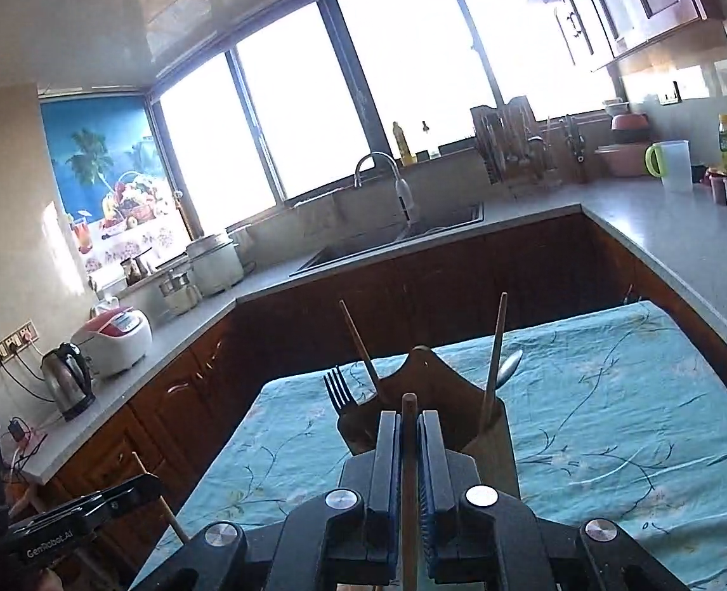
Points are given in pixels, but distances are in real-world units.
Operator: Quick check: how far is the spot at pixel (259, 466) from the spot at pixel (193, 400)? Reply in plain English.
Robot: About 3.0 feet apart.
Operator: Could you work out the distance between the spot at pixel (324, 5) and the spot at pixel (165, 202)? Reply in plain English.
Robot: ~5.0 feet
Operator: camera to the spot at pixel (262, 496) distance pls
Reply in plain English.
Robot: 1.6 feet.
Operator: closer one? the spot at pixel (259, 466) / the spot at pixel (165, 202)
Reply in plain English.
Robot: It looks like the spot at pixel (259, 466) is nearer.
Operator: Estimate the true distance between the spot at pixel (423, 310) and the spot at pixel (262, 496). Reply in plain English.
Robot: It comes to 3.4 feet.
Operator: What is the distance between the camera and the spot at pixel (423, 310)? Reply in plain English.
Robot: It's roughly 4.7 feet from the lens.
